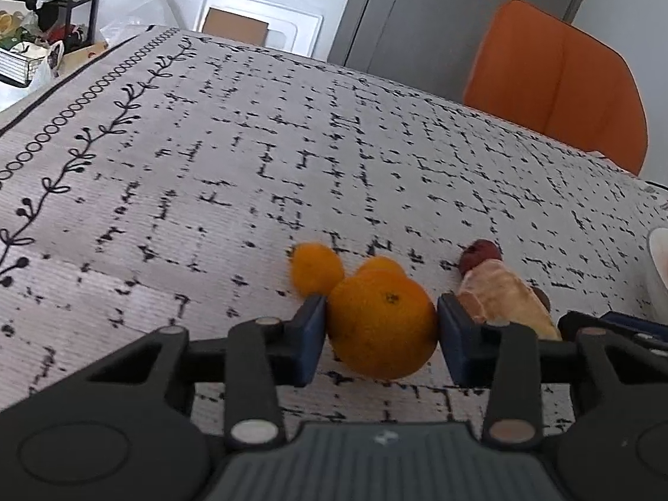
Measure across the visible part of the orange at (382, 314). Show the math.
Real size ≈ 3.5 cm
Opposite edges: (382, 270), (382, 380)
Size in pixels = 380 - 270 = 110 px
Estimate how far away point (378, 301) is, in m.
0.13
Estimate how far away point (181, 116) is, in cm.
27.9
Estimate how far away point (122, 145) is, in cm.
22.6
